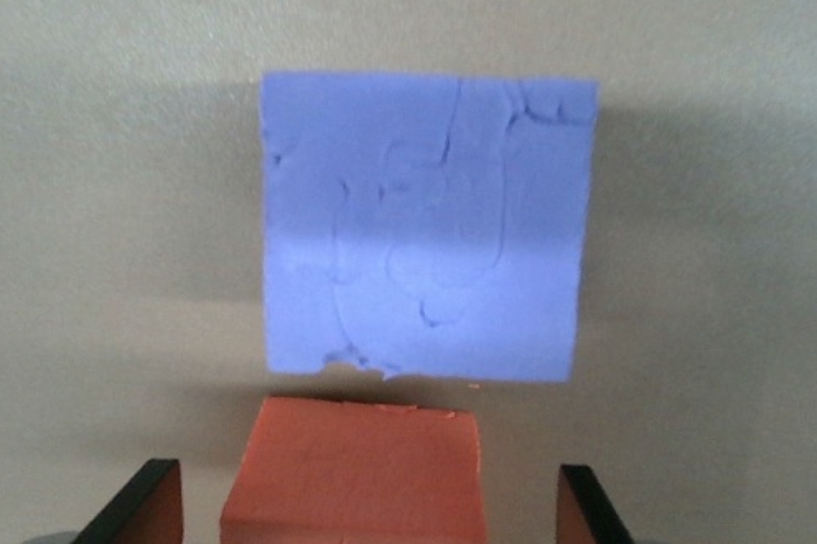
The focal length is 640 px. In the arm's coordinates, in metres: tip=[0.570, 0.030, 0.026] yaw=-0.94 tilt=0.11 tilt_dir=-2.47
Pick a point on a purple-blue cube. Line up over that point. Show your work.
Purple-blue cube: pixel (427, 246)
Spot straight below the gripper: (370, 500)
Gap right in the image ≈ 0.014 m
Gap up in the image ≈ 0.072 m
Image right, in the arm's axes = (cos(yaw), sin(yaw)) = (cos(-0.94), sin(-0.94)) = (0.590, -0.808)
Image up, in the arm's axes = (-sin(yaw), cos(yaw)) = (0.808, 0.590)
Move = gap right × image right + gap up × image up = 0.014 × (0.590, -0.808) + 0.072 × (0.808, 0.590) = (0.066, 0.031) m
New position = tip + move = (0.570, 0.030) + (0.066, 0.031) = (0.636, 0.061) m
Length of the move = √(0.066² + 0.031²) = 0.073 m
Already lined up (within 0.02 m)? 0.073 ≥ 0.02, so no
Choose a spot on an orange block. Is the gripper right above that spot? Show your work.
Orange block: pixel (353, 525)
Spot straight below the gripper: (370, 500)
Gap right in the image ≈ -0.002 m
Gap up in the image ≈ 0.010 m (as if seen from straight overhead; perspective puts the point's pixel below the landing spot)
Image right, in the arm's axes = (cos(yaw), sin(yaw)) = (cos(-0.94), sin(-0.94)) = (0.590, -0.808)
Image up, in the arm's axes = (-sin(yaw), cos(yaw)) = (0.808, 0.590)
Move = gap right × image right + gap up × image up = -0.002 × (0.590, -0.808) + 0.010 × (0.808, 0.590) = (0.007, 0.008) m
New position = tip + move = (0.570, 0.030) + (0.007, 0.008) = (0.577, 0.038) m
Length of the move = √(0.007² + 0.008²) = 0.011 m
Lined up (within 0.02 m)? 0.011 < 0.02, so yes
